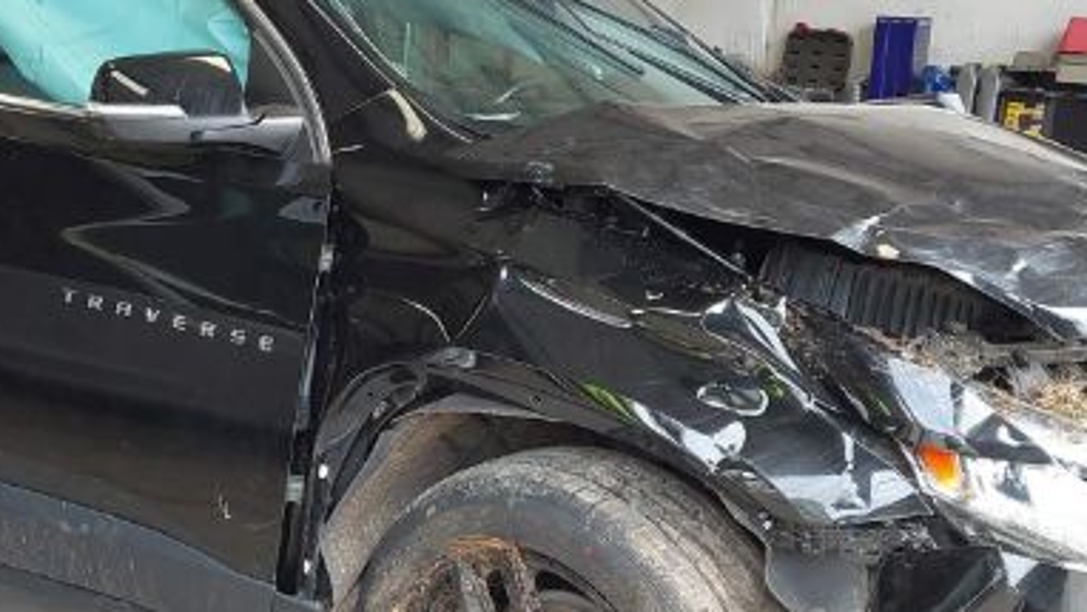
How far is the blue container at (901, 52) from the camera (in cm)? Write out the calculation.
Edges: (904, 15), (892, 100)
Physical size ≈ 36.5 cm
Size in the image = sqrt((904 - 892)^2 + (100 - 15)^2) = 86 px
Focal length ≈ 1740 px
Distance from the camera = focal length * physical size / size in the image = 1740 * 36.5 / 86 = 738.5 cm
